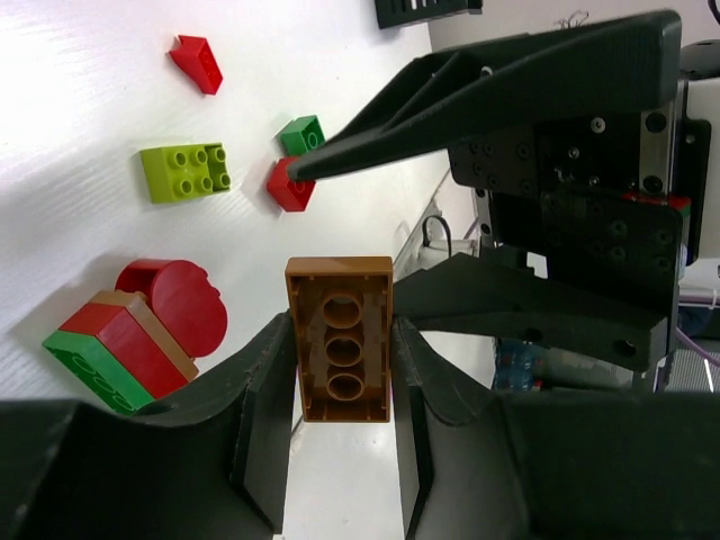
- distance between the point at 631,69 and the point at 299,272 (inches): 4.1
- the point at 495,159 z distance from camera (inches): 7.3
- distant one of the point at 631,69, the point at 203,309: point at 203,309
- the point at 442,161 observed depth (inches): 29.3
